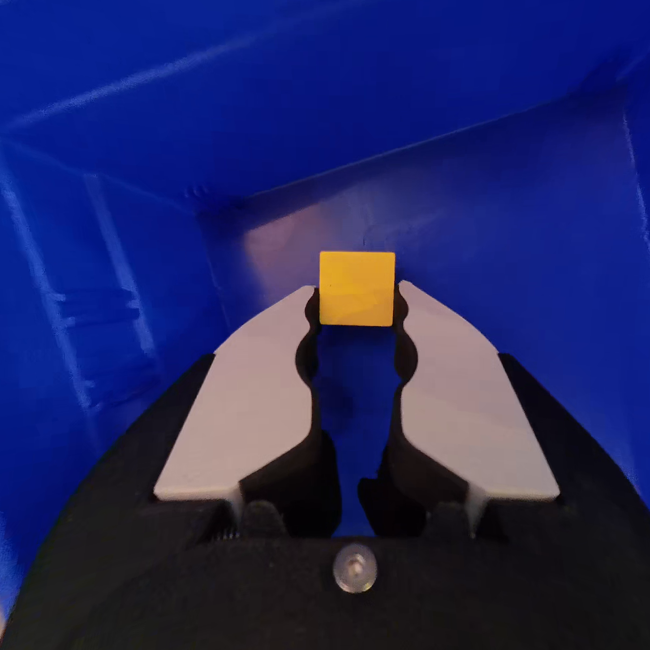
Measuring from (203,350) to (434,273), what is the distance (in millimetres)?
102

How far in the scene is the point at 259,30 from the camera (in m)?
0.081

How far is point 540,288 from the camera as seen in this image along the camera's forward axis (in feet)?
0.483

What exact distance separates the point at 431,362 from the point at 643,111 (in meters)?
0.137

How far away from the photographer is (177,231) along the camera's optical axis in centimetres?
15.1

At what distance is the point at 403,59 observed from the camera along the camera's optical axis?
0.317 feet

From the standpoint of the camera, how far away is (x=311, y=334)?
0.102 m

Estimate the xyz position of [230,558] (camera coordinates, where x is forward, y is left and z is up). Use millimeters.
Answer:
(52, 13, -32)

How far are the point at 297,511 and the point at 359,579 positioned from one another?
0.391 ft

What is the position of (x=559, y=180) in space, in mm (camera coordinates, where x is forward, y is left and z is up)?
(141, -98, 60)

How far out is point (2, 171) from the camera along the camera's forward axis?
94mm

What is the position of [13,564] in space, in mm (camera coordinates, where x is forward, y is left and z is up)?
(80, 62, -49)

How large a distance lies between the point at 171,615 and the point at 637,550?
0.066 meters

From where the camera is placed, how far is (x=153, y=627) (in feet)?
0.151

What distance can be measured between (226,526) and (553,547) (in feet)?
0.175

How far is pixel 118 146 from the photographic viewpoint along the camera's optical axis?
110mm

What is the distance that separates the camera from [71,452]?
94mm

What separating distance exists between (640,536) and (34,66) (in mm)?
141
